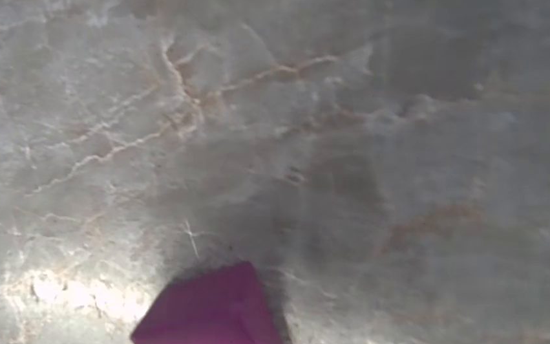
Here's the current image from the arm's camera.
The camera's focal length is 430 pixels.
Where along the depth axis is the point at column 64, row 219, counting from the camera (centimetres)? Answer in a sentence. Seen from the camera, the point at column 64, row 219 lies at a depth of 12.1 cm.
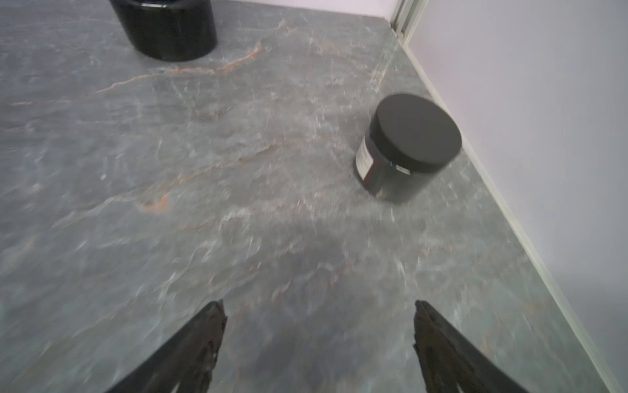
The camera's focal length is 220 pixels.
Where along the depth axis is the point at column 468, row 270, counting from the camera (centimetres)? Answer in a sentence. Seen from the camera, the point at column 468, row 270 lies at a depth of 18.7 cm.
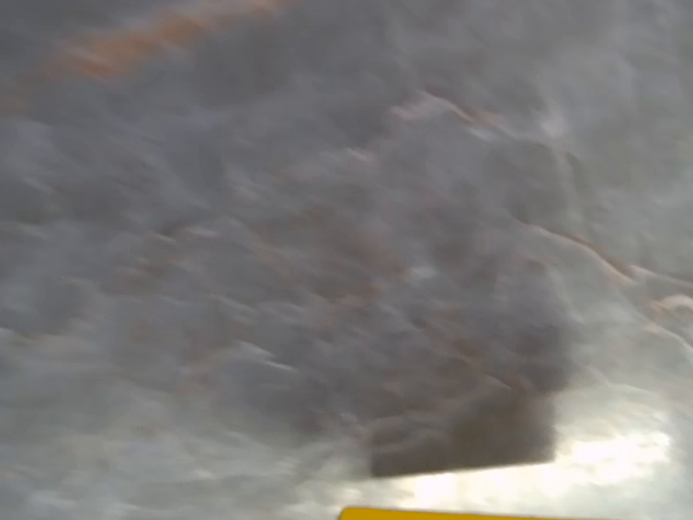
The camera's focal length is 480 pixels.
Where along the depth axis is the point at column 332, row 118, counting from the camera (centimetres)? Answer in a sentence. Seen from the camera, the point at column 332, row 118 lies at a depth of 10.0 cm.
